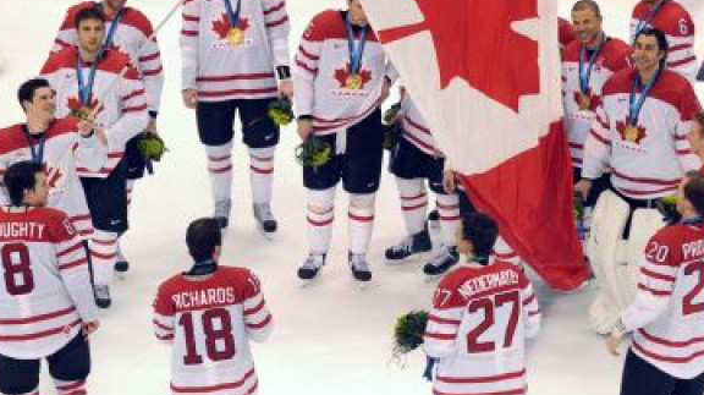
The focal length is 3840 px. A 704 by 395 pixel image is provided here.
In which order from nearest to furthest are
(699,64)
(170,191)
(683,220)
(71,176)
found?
(683,220), (71,176), (170,191), (699,64)

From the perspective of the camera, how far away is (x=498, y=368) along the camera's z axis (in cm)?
1365

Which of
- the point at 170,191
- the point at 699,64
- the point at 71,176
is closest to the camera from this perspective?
the point at 71,176

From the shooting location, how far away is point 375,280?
19.3 meters

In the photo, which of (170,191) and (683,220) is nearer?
(683,220)

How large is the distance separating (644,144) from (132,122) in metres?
2.61

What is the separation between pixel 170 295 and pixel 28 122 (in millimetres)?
3240

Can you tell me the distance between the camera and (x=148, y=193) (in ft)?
71.6

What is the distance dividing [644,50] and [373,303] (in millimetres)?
2487

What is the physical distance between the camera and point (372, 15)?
15.6 metres

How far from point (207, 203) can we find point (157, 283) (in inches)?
96.1

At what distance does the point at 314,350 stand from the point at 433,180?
1.94m

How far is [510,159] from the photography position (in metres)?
17.1

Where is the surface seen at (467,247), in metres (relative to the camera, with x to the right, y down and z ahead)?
(0.41, 0.18, 13.52)

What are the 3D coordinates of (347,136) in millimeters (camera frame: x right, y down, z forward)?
(-21, -302, 19034)

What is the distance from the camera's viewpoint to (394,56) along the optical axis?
15.9 m

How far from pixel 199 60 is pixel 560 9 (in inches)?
381

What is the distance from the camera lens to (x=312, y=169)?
62.8ft

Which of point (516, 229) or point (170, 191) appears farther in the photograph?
point (170, 191)

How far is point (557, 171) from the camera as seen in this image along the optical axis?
17.8 m

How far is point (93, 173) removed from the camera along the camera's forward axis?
18.1 m

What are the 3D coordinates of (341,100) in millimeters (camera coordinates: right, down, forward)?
(-51, -472, 18800)
